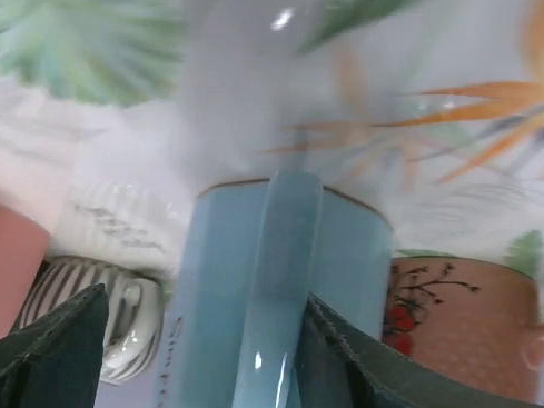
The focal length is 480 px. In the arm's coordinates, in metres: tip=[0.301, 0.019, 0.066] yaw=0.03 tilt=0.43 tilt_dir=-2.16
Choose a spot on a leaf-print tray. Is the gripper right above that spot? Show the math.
Leaf-print tray: at (100, 78)
Where the gripper would land: (238, 159)
Error right in the picture ~ -0.043 m
Error up in the picture ~ 0.031 m
Picture right, in the arm's axes = (cos(yaw), sin(yaw)) = (cos(0.03), sin(0.03)) = (1.000, 0.030)
Picture up, in the arm's axes = (-sin(yaw), cos(yaw)) = (-0.030, 1.000)
Move = error right * picture right + error up * picture up = -0.043 * (1.000, 0.030) + 0.031 * (-0.030, 1.000) = (-0.044, 0.030) m
New position = tip + move = (0.301, 0.019) + (-0.044, 0.030) = (0.257, 0.049) m
Length of the move = sqrt((-0.044)**2 + 0.030**2) = 0.053 m
Lined up (within 0.02 m)? 0.053 >= 0.02, so no
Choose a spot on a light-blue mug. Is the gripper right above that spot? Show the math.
Light-blue mug: at (287, 241)
Where the gripper would land: (238, 159)
Error right in the picture ~ 0.022 m
Error up in the picture ~ 0.023 m, ignoring height (the point only appears below the landing spot because of the viewpoint)
Picture right, in the arm's axes = (cos(yaw), sin(yaw)) = (cos(0.03), sin(0.03)) = (1.000, 0.030)
Picture up, in the arm's axes = (-sin(yaw), cos(yaw)) = (-0.030, 1.000)
Move = error right * picture right + error up * picture up = 0.022 * (1.000, 0.030) + 0.023 * (-0.030, 1.000) = (0.021, 0.024) m
New position = tip + move = (0.301, 0.019) + (0.021, 0.024) = (0.322, 0.043) m
Length of the move = sqrt(0.021**2 + 0.024**2) = 0.032 m
Lined up (within 0.02 m)? 0.032 >= 0.02, so no
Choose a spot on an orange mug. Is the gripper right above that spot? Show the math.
Orange mug: at (464, 322)
Where the gripper would land: (238, 159)
Error right in the picture ~ 0.103 m
Error up in the picture ~ -0.047 m
Picture right, in the arm's axes = (cos(yaw), sin(yaw)) = (cos(0.03), sin(0.03)) = (1.000, 0.030)
Picture up, in the arm's axes = (-sin(yaw), cos(yaw)) = (-0.030, 1.000)
Move = error right * picture right + error up * picture up = 0.103 * (1.000, 0.030) + (-0.047) * (-0.030, 1.000) = (0.104, -0.044) m
New position = tip + move = (0.301, 0.019) + (0.104, -0.044) = (0.405, -0.025) m
Length of the move = sqrt(0.104**2 + (-0.044)**2) = 0.113 m
Lined up (within 0.02 m)? 0.113 >= 0.02, so no
